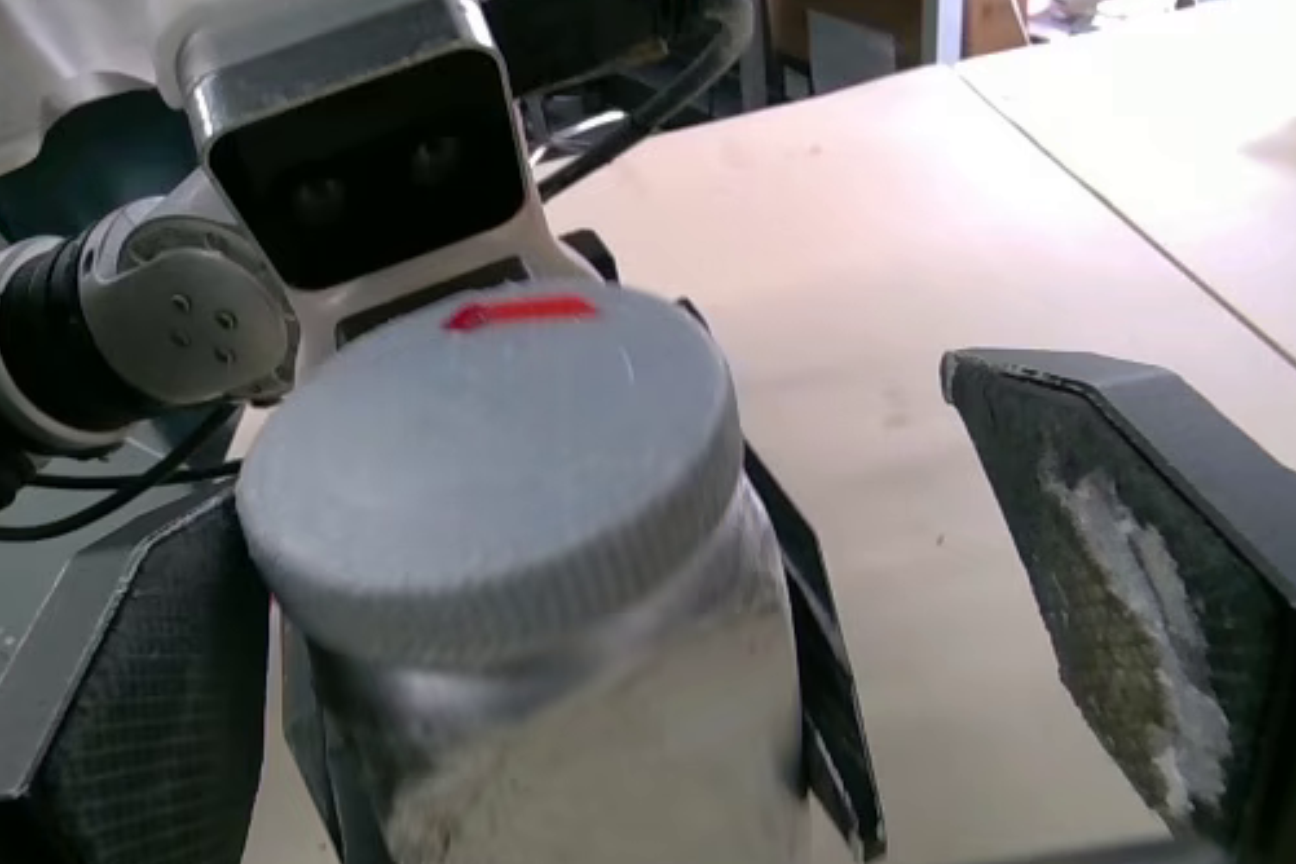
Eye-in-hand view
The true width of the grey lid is 0.045 m.
